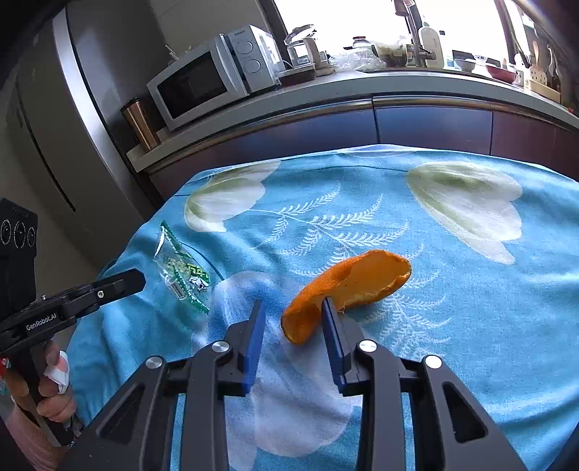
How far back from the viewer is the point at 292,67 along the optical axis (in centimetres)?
71.6

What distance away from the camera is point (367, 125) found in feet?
1.422

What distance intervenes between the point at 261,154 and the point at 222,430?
575 millimetres

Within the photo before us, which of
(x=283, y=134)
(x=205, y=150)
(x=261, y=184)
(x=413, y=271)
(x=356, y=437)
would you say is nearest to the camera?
(x=356, y=437)

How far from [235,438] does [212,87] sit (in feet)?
2.675

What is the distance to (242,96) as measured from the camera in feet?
1.835

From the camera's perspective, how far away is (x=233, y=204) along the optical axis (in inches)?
10.59

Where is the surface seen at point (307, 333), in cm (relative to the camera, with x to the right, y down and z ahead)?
(0.9, 4.7, 12.2)

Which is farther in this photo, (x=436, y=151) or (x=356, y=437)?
(x=436, y=151)

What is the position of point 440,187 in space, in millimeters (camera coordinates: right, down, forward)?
(142, -60, 172)

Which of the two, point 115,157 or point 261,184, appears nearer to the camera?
point 261,184

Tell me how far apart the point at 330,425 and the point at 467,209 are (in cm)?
19.6

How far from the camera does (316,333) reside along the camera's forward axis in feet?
0.423

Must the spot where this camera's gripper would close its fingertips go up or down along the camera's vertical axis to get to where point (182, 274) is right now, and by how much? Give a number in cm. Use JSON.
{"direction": "up", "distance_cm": 2.0}

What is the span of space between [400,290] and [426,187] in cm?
11.5

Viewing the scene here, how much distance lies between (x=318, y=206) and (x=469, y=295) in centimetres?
15.3

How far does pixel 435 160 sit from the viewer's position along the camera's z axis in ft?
0.625

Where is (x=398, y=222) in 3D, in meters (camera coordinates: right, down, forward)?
(0.088, -0.024, 0.168)

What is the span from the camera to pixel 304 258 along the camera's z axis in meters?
0.174

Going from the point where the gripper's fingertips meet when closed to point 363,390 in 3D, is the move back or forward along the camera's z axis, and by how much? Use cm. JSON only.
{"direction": "back", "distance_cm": 6.3}

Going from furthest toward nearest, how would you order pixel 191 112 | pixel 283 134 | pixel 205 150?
pixel 191 112
pixel 205 150
pixel 283 134

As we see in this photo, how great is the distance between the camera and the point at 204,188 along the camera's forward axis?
1.100 ft

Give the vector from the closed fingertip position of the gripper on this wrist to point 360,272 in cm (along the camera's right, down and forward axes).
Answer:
(3.8, -2.4, -0.8)

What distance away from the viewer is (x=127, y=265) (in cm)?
25.6

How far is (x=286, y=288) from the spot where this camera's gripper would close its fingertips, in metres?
0.032

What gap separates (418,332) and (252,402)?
10.5 centimetres

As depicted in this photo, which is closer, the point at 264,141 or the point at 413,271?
the point at 413,271
